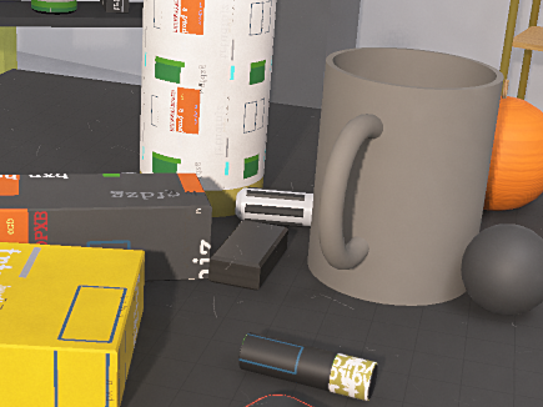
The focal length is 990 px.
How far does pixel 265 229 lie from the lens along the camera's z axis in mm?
472

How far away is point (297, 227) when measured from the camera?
1.676 ft

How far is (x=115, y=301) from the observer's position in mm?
359

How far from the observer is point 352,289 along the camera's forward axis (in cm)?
43.9

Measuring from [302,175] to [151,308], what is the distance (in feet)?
0.640

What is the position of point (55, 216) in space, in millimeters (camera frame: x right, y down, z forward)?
(-92, 6, 418)

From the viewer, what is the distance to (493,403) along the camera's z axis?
36.5cm

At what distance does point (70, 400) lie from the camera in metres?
0.332

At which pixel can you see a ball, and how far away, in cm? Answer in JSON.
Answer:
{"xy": [507, 270], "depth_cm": 41.1}

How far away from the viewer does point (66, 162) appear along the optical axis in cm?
57.9

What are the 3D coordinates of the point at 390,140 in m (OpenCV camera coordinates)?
(0.049, -0.026, 0.410)

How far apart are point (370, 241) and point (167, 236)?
88mm

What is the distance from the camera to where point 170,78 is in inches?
19.39
